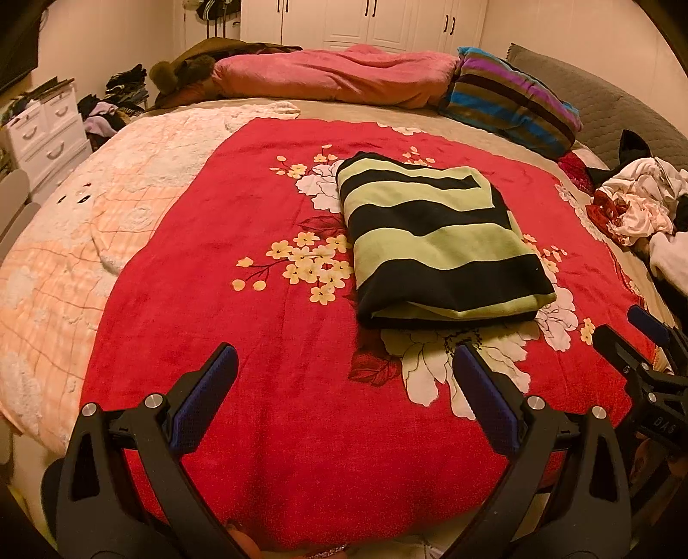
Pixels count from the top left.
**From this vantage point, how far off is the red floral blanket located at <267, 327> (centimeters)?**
Maybe 21.3 cm.

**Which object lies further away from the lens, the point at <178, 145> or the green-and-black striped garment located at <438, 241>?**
The point at <178, 145> is further.

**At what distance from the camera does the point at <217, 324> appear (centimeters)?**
Estimated at 20.5 cm.

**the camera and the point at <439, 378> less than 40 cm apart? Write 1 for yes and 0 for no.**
1

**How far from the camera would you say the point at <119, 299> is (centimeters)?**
It's 19.8 cm away.

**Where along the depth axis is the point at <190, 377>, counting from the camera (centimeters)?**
It's about 8.0 cm away.

